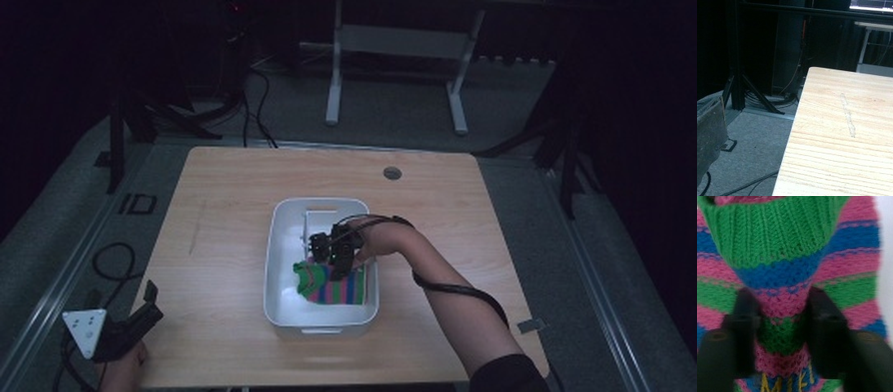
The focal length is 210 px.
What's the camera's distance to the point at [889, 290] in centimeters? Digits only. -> 15.7
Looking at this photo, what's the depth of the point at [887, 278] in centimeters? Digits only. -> 15.5
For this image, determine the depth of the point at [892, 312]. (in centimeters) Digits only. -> 16.2
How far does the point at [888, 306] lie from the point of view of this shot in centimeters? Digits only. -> 16.0
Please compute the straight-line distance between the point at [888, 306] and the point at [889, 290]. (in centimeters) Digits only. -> 1.1
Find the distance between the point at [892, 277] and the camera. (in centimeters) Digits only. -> 15.5
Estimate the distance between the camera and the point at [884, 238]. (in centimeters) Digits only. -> 14.7
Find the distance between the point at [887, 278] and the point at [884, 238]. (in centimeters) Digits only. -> 2.7
